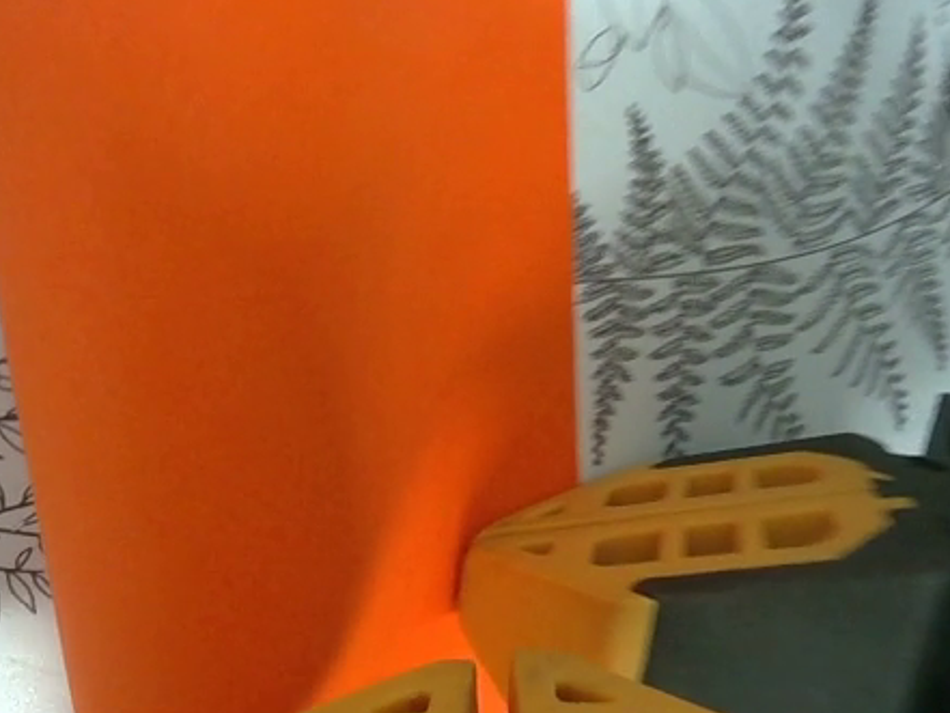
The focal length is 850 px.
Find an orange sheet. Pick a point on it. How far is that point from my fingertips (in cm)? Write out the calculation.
Where the fingertips would meet: at (492, 695), depth ≈ 9.3 cm
Orange sheet: at (266, 89), depth ≈ 10.4 cm
Forward = object depth − fingertip depth = 10.4 − 9.3 = 1.1 cm
Right of the fingertips ≈ -2.8 cm
Down from the fingertips ≈ -7.1 cm
Total distance = √(forward² + right² + down²) = √(1.1² + (-2.8)² + (-7.1)²) = 7.7 cm
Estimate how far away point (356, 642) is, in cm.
13.0
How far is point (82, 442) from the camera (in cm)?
10.2
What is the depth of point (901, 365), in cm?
19.9
